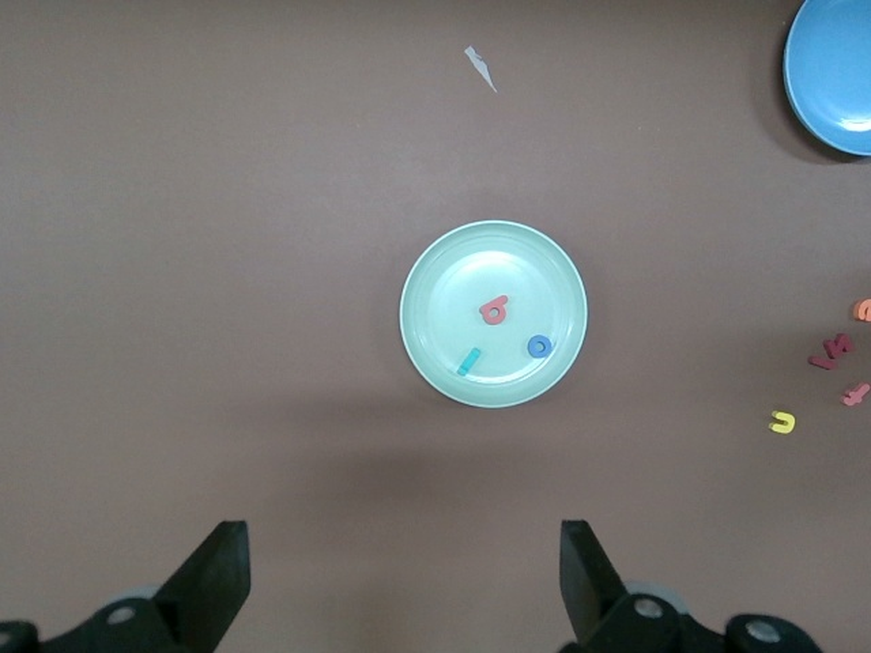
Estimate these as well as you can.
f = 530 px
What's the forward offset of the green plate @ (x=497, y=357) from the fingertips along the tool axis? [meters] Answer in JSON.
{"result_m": 0.417}

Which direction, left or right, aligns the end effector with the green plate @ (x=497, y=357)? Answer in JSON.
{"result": "right"}

